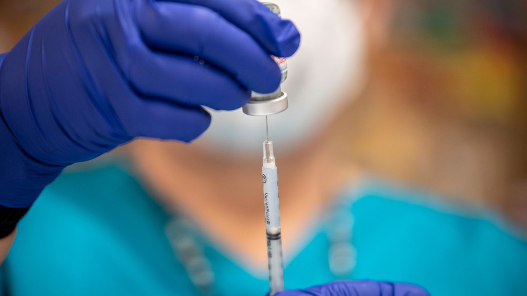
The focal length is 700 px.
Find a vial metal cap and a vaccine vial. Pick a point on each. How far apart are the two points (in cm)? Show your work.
Vial metal cap: at (266, 106), depth ≈ 29.4 cm
Vaccine vial: at (271, 98), depth ≈ 29.8 cm
Offset in the image plane ≈ 0.4 cm
Depth offset = 29.8 − 29.4 = 0.4 cm
Distance = √(offset in the image plane² + depth offset²) = √(0.4² + 0.4²) = 0.6 cm
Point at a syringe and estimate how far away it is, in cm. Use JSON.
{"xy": [273, 216], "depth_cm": 32.4}
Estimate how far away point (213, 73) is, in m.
0.279
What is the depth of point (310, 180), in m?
0.413
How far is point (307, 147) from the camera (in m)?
0.416
